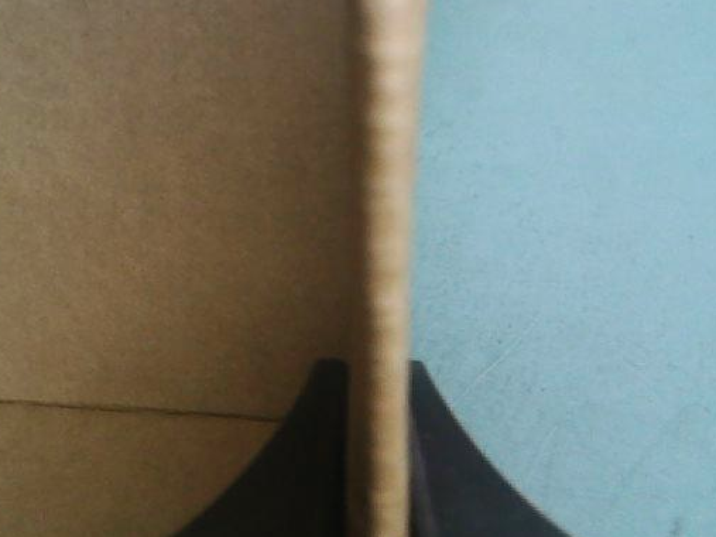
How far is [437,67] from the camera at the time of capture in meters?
0.392

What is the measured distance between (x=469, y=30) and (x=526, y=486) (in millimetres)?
249

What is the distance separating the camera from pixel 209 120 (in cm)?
16.2

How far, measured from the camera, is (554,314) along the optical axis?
365 mm

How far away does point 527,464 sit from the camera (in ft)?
1.150

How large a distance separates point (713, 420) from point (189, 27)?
12.64 inches

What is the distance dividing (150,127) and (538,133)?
27.0 cm

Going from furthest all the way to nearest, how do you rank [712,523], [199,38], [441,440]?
[712,523], [199,38], [441,440]

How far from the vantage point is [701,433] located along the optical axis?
0.354 metres

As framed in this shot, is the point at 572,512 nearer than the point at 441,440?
No

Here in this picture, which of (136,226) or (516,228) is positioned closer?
(136,226)

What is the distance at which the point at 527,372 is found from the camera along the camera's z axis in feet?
1.178

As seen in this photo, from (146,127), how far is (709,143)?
330mm

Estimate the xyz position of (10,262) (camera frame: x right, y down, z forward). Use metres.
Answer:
(-0.086, -0.002, 0.174)

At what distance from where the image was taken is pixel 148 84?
0.159 m

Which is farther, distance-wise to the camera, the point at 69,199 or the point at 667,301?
the point at 667,301

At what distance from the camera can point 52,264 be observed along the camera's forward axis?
6.86 inches

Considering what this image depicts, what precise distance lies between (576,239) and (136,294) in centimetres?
26.2

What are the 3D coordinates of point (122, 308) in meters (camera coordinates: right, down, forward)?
(-0.059, 0.010, 0.178)

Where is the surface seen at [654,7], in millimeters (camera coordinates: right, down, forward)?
(172, -151, 399)

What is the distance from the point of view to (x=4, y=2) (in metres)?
0.154

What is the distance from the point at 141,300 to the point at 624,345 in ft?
0.878

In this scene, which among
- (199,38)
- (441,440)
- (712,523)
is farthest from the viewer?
(712,523)
